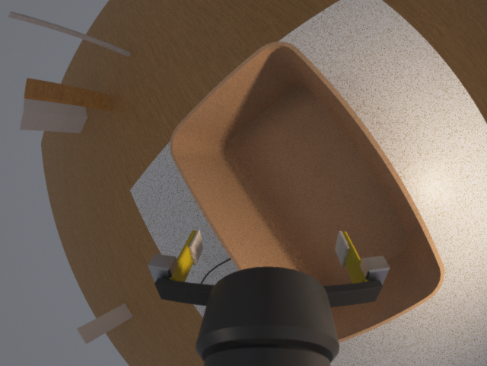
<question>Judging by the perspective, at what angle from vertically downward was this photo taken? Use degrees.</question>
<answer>26°</answer>
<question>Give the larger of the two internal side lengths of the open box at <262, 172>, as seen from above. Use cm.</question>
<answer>39.0 centimetres</answer>
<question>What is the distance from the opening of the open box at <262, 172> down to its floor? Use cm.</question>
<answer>16.5 centimetres</answer>
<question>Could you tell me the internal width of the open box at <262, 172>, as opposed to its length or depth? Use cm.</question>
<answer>22.7 centimetres</answer>
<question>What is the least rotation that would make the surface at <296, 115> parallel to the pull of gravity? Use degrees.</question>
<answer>90°</answer>
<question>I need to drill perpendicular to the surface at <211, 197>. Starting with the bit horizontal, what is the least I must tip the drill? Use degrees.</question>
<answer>0°</answer>
